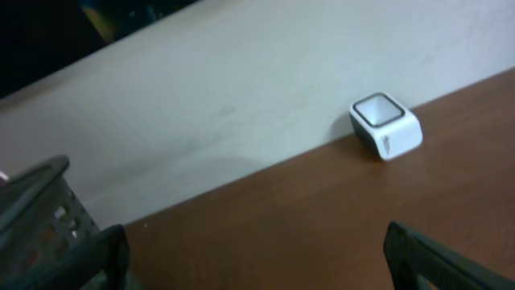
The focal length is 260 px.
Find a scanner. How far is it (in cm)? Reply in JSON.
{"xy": [386, 127], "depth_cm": 49.1}
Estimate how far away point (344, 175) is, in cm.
52.0
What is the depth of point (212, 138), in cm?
62.2
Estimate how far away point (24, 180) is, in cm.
32.8
